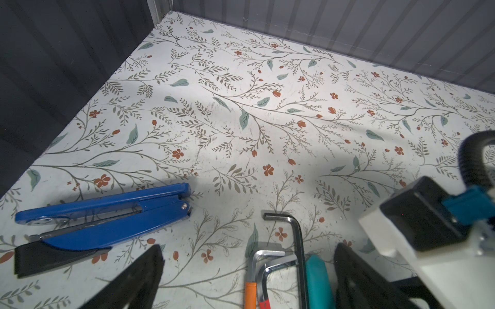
Operator: In the wrist camera image, does the gripper need to move up or down to point straight at the teal plastic knife handle located at column 318, row 282? Answer in a sentence.
Robot: In my own camera frame, to point at the teal plastic knife handle located at column 318, row 282 I have to go down.
Operator: Robot, how far are your fingertips from the blue stapler located at column 134, row 213 in millimetres? Reply in plain English.
Robot: Distance from the fingertips to the blue stapler located at column 134, row 213: 150mm.
Operator: How far forward must the end effector still travel before its fingertips draw level with the teal plastic knife handle located at column 318, row 282 in millimetres? Answer in a sentence.
Robot: Only counting the approach direction, the teal plastic knife handle located at column 318, row 282 is forward of the fingertip plane by 44mm.
Operator: Before grasping the teal plastic knife handle located at column 318, row 282, should you move the gripper right? True or false?
Robot: True.
